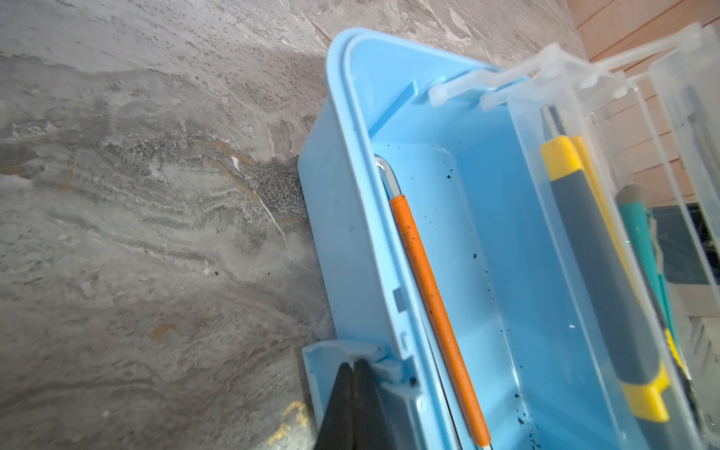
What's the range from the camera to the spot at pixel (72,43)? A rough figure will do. 113 millimetres
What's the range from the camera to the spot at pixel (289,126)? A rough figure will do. 154 millimetres
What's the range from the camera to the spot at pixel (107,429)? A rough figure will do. 93 millimetres
